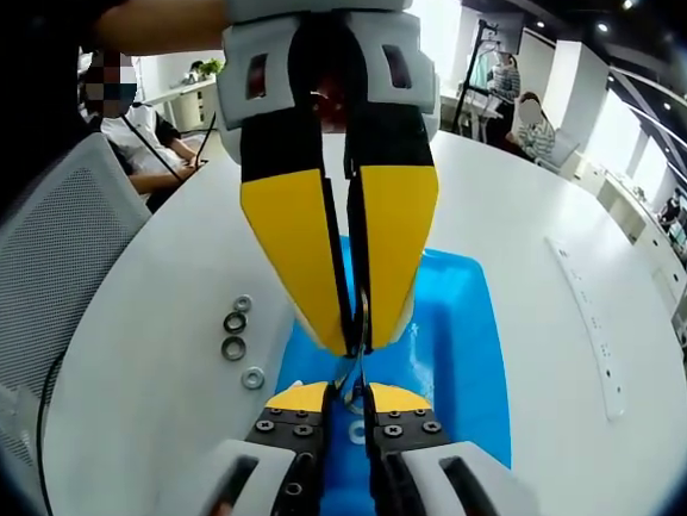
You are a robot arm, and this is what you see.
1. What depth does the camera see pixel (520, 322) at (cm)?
19.5 centimeters
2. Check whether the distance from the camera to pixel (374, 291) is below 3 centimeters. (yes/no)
no
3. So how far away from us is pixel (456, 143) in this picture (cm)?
55.5 centimeters
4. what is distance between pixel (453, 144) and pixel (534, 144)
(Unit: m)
1.654 meters
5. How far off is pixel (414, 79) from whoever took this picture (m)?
0.064 meters
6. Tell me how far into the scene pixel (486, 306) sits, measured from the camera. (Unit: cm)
14.5 centimeters
